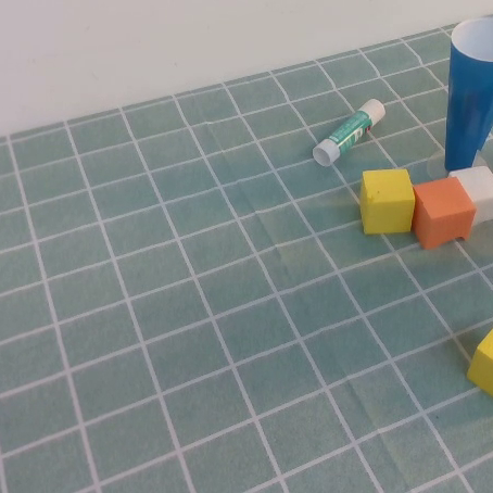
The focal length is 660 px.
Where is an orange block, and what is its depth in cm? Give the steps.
Location: (445, 211)
Endpoints: (413, 219), (474, 204)
Span in the image = √((474 - 413)² + (219 - 204)²) = 63 px
Physical span ≈ 4.5 cm
Depth = focal length · physical span / span in the image = 660 · 4.5 / 63 = 47.1 cm
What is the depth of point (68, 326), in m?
0.465
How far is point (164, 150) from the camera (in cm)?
58.9
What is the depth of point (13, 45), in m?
0.551
